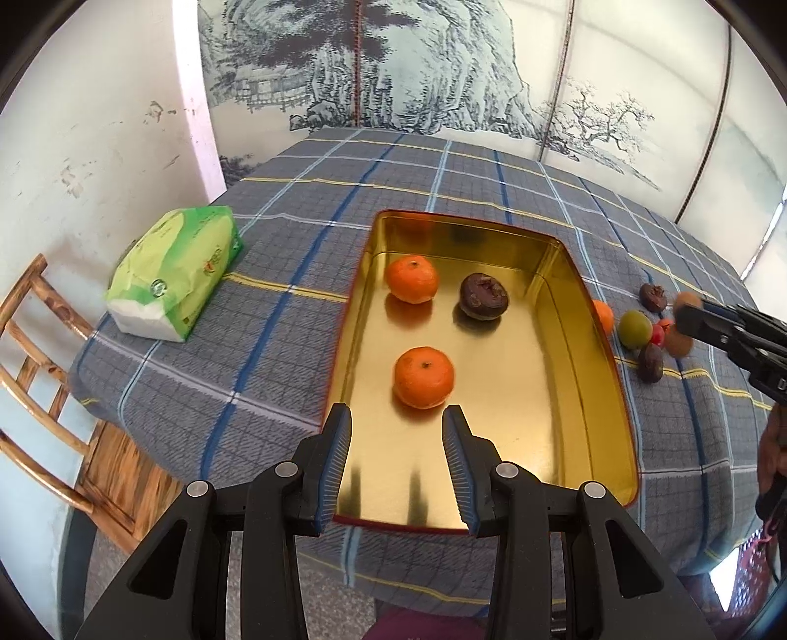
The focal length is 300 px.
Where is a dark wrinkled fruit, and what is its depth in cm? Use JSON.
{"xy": [482, 296], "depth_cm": 22.8}
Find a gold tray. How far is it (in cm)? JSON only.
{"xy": [536, 387], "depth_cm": 20.7}
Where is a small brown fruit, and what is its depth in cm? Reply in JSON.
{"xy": [651, 296], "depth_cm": 26.4}
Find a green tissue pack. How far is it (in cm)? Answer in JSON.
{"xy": [162, 285], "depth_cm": 19.1}
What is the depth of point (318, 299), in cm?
24.9
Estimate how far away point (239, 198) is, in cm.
36.5
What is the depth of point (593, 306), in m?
0.195
